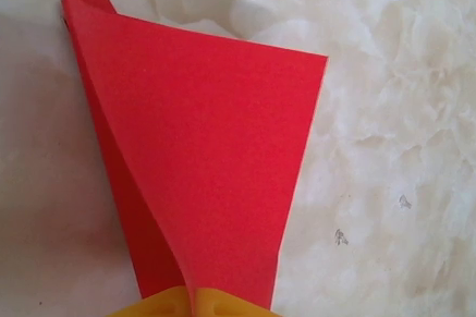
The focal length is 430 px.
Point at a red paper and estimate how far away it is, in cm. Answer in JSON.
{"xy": [203, 117], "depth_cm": 13.6}
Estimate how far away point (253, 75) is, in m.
0.14
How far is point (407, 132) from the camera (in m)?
0.21
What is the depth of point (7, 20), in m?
0.10
